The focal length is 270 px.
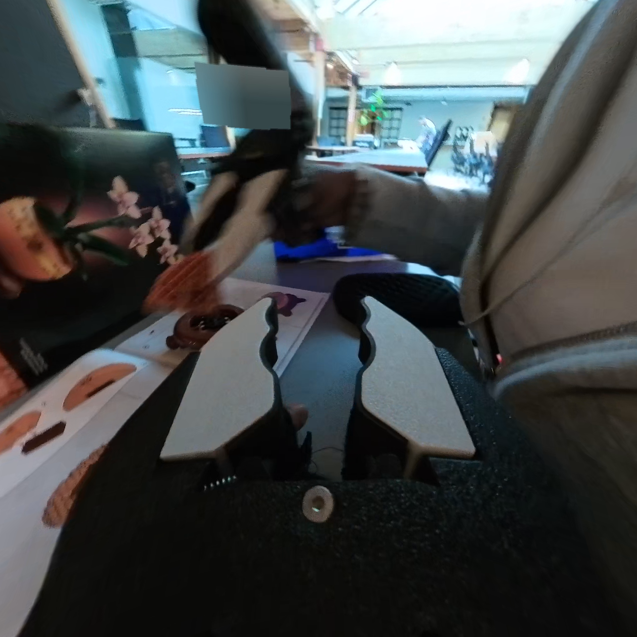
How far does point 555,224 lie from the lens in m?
0.169

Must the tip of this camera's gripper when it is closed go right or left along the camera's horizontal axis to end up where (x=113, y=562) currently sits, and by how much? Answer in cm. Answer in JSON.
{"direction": "left", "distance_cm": 3.3}

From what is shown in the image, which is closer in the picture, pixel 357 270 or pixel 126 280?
pixel 126 280

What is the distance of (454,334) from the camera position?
310 millimetres

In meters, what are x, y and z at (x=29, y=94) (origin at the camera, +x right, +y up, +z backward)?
(-0.308, 0.239, -0.285)

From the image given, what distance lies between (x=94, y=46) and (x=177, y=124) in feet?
3.928

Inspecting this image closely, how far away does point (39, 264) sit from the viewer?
8.54 inches

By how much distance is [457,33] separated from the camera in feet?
14.284

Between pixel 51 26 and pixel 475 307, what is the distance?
54.6 cm

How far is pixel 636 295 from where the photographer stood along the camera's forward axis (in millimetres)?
121

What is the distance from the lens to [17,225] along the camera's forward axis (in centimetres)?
20.0

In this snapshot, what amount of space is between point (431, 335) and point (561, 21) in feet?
21.965

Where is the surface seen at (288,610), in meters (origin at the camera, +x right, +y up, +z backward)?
(-0.004, -0.042, -0.038)

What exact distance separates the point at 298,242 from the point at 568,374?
223 millimetres

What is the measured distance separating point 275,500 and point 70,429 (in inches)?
9.09

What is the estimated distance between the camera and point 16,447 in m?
0.184

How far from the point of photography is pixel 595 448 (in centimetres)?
12.7

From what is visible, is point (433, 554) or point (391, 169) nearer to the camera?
point (433, 554)

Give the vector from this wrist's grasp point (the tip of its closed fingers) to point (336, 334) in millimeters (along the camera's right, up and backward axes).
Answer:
(20, -27, -161)

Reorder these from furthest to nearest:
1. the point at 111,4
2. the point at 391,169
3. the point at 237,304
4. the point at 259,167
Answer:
the point at 111,4, the point at 391,169, the point at 237,304, the point at 259,167

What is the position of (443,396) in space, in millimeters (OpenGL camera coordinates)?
(35, -22, -75)

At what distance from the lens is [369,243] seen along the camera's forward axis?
277mm

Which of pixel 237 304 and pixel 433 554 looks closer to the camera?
pixel 433 554

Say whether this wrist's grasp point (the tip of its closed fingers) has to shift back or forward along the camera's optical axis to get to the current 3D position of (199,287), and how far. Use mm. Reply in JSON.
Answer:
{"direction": "forward", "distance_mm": 36}

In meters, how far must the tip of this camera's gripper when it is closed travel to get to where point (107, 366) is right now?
0.218

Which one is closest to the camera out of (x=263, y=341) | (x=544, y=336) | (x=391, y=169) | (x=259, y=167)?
(x=263, y=341)

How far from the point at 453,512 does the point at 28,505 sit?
23.3 cm
